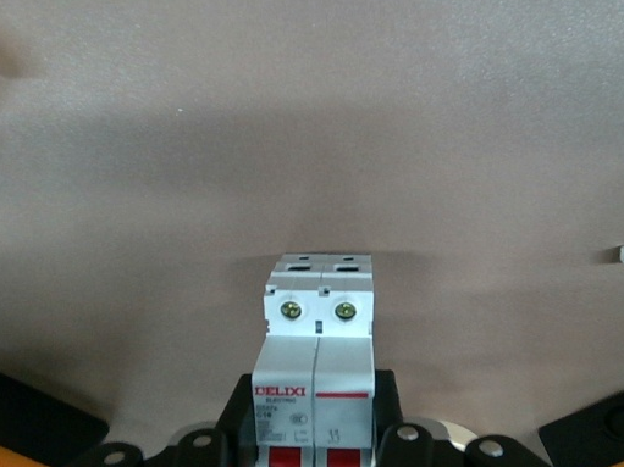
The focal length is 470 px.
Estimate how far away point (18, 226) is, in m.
0.195
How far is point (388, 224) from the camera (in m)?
0.188
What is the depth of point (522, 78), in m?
0.171
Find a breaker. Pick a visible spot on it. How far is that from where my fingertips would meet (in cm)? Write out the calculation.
Where the fingertips would meet: at (316, 396), depth ≈ 16.4 cm
Breaker: at (313, 376), depth ≈ 13.8 cm
Ahead = object depth - fingertip depth = 13.8 - 16.4 = -2.6 cm
Right of the fingertips ≈ 0.1 cm
Down from the fingertips ≈ -1.5 cm
Straight-line distance = sqrt(ahead^2 + right^2 + down^2) = sqrt((-2.6)^2 + 0.1^2 + (-1.5)^2) = 3.0 cm
